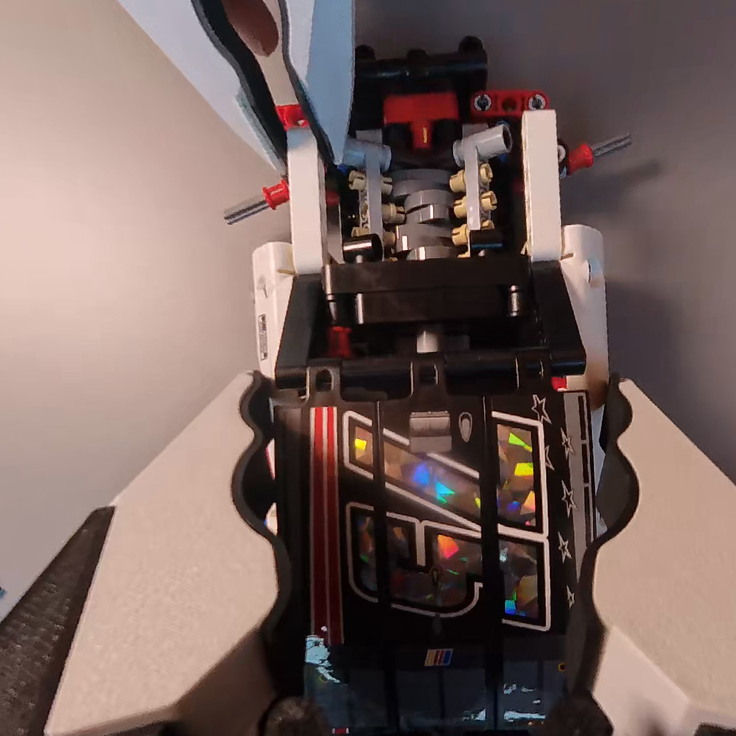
From where the camera is, is point <152, 522> the more distant one compared to point <218, 655>?
Answer:
yep
For point <594, 515> and point <687, 354>, whose distance to the camera is larger?
Answer:
point <687, 354>
What distance separates point <546, 453> from the camera?
Answer:
11.3 centimetres
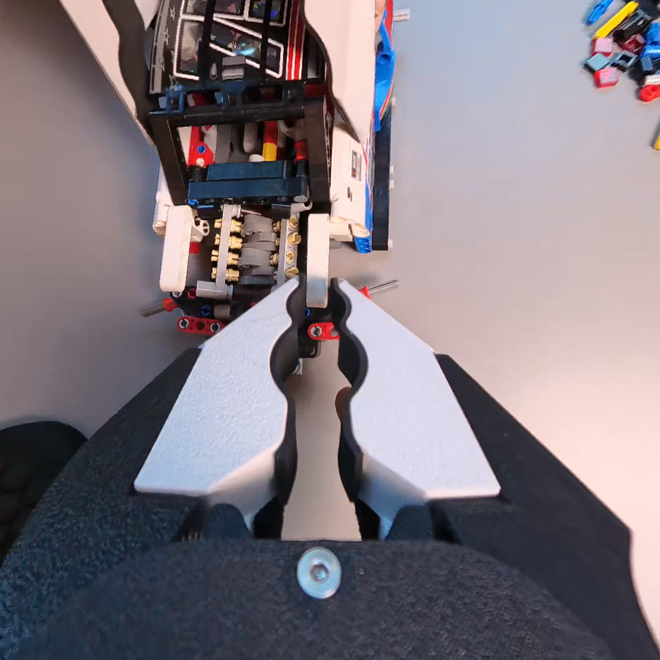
From where the camera is, is point <512, 225> the more distant one compared to point <170, 25>?
Answer:
yep
For point <384, 359> and point <529, 28>, whose distance to the camera is larger?
Answer:
point <529, 28>
What distance separates point <574, 258> from the camera?
Answer:
17.6 centimetres
